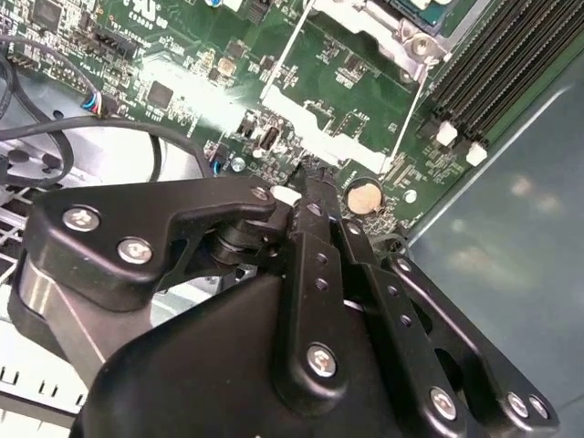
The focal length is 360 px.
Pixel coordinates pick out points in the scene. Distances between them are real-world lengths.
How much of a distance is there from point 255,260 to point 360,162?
11.0 centimetres

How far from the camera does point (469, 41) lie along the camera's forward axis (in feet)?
0.543

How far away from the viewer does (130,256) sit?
0.222ft

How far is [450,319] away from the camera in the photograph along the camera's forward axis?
0.103 m

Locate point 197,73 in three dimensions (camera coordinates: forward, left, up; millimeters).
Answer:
(178, 46, 71)

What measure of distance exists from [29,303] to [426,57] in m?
0.175

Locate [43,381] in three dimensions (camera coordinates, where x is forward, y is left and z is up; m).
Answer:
(0.177, 0.122, -0.082)

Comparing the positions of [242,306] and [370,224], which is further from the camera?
[370,224]

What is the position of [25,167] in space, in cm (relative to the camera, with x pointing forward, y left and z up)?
(21.2, 15.7, 3.0)

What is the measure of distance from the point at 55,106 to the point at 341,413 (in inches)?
8.56

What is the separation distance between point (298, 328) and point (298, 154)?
142 mm

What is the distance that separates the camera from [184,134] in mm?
194

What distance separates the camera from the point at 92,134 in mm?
209

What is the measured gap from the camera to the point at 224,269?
0.109 metres

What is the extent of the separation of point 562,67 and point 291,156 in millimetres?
138

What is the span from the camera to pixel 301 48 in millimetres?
171

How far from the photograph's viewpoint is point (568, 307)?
259 mm

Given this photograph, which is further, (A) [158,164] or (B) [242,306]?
(A) [158,164]

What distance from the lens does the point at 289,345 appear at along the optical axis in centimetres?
6.4

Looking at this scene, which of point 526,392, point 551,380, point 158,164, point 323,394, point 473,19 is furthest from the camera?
point 551,380

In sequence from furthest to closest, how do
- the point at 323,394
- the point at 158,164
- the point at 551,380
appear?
the point at 551,380, the point at 158,164, the point at 323,394

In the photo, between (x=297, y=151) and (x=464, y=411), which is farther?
(x=297, y=151)

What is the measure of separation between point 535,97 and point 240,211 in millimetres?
165
